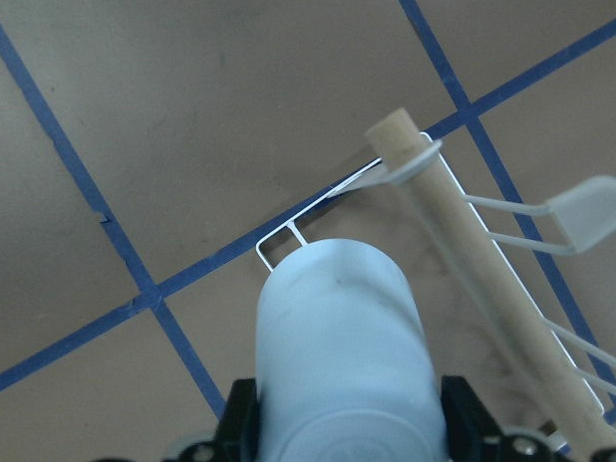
The distance separating the cup located at (342, 344) and the point at (86, 393) is roughly nine inches.
The distance from the camera to the cup located at (342, 344) is six inches.
The point at (380, 430) has a depth from the camera of five inches.
The scene depth at the point at (217, 163) is twelve inches.
Measured in 3D, the distance from the point at (380, 430) to the point at (217, 163) is eight inches.
The vector from the point at (190, 417) to the point at (340, 421) has a length of eight inches.
The distance separating the point at (379, 328) and the point at (526, 136) is roughly nine inches.
Looking through the camera, the point at (86, 393) is about twelve inches away.
